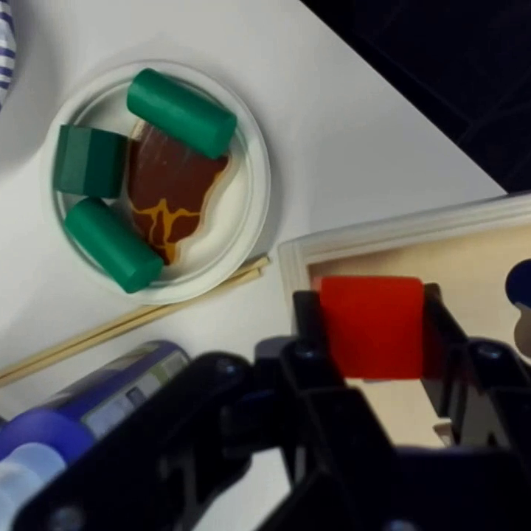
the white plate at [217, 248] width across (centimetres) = 15.1
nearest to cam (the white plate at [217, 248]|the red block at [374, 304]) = red block
